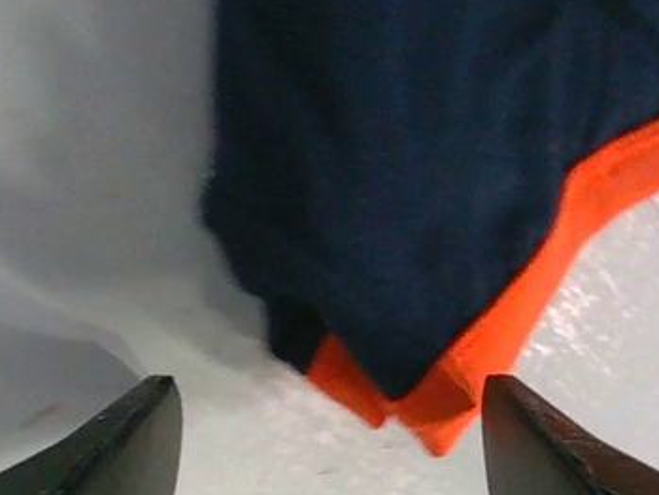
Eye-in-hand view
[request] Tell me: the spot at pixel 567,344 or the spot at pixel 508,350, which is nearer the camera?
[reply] spot at pixel 508,350
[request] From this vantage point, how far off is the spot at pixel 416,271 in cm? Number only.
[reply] 16.1
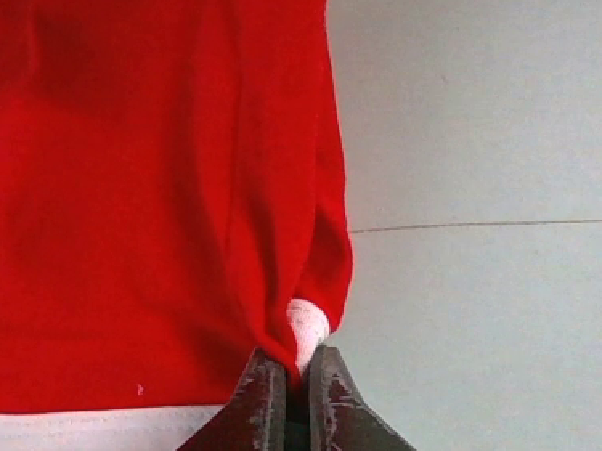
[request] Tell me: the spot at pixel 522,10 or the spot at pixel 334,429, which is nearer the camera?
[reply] spot at pixel 334,429
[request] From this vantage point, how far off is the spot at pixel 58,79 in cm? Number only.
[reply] 16.4
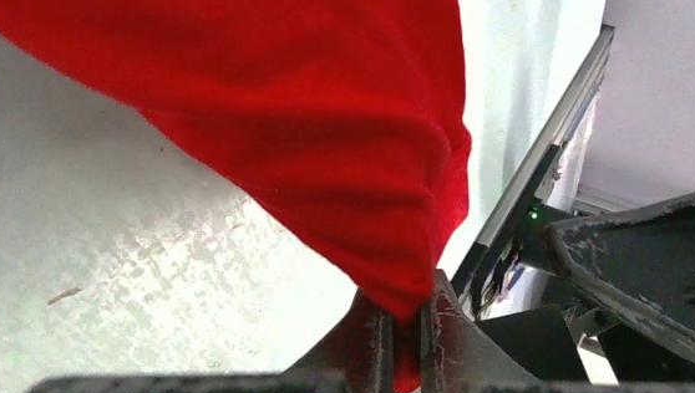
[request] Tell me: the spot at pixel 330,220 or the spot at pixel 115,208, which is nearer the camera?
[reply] spot at pixel 330,220
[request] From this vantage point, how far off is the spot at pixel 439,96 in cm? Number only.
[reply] 13.0
